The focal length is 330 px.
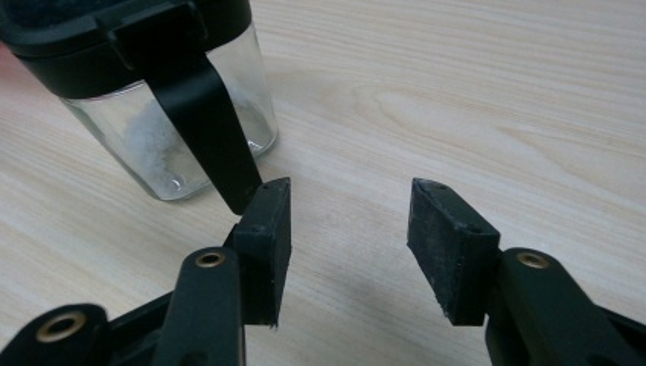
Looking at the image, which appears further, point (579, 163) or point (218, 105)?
point (579, 163)

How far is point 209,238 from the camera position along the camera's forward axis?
0.147 metres

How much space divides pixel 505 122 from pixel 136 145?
0.175 meters

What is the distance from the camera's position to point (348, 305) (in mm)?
127

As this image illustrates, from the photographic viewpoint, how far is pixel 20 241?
15.2cm

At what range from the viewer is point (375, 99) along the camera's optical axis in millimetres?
191

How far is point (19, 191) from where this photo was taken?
169mm

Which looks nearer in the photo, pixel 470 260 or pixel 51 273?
pixel 470 260

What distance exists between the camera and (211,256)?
0.223 ft

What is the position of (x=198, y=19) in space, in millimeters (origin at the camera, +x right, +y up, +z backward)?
(-34, 45, -91)

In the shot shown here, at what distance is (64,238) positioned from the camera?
15.1cm

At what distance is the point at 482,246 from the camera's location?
69 millimetres

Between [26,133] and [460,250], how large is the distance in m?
0.241

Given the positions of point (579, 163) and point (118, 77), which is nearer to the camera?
point (118, 77)

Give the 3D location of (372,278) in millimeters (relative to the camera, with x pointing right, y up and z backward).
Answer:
(20, -38, -132)

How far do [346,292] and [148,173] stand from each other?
0.307 ft

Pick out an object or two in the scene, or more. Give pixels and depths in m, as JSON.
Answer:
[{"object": "jar", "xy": [153, 115], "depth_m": 0.116}]

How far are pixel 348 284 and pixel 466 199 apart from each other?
0.220 feet
